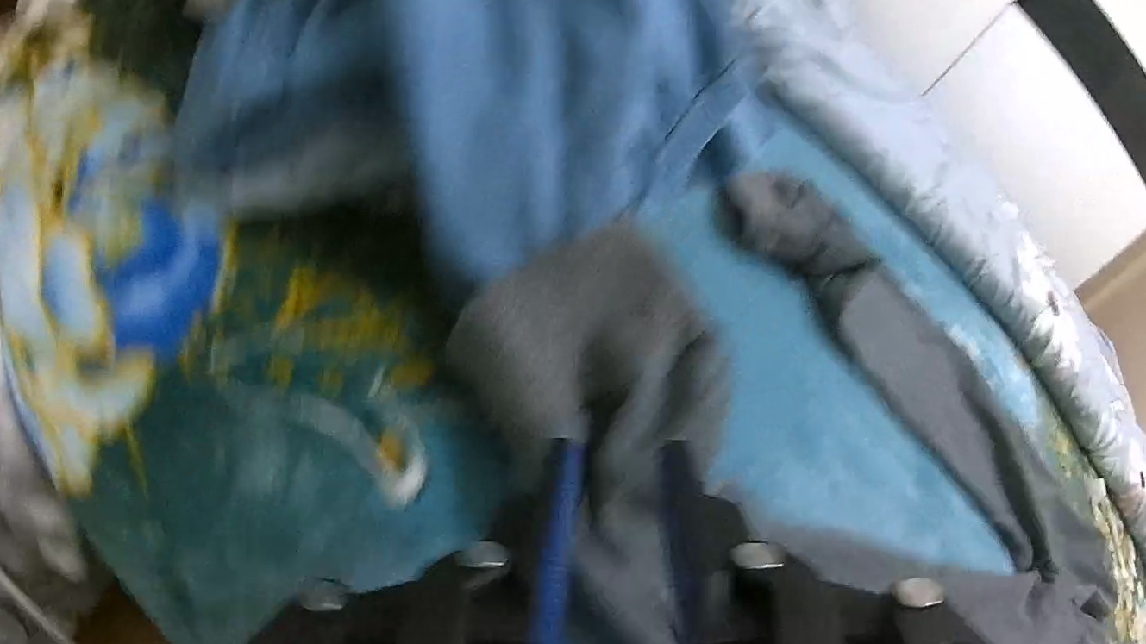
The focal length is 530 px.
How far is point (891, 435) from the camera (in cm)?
31.6
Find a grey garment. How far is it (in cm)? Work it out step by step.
Position in the image: (591, 343)
Opposite edges: (501, 431), (700, 317)
Apparent size = sqrt((700 - 501)^2 + (431 - 317)^2) = 229 px
True size: about 8.1 cm
Distance from the camera = focal length * true size / apparent size = 530 * 8.1 / 229 = 18.7 cm
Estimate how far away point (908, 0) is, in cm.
125.2
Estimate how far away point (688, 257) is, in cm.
31.4
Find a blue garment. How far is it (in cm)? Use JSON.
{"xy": [528, 0], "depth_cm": 14.4}
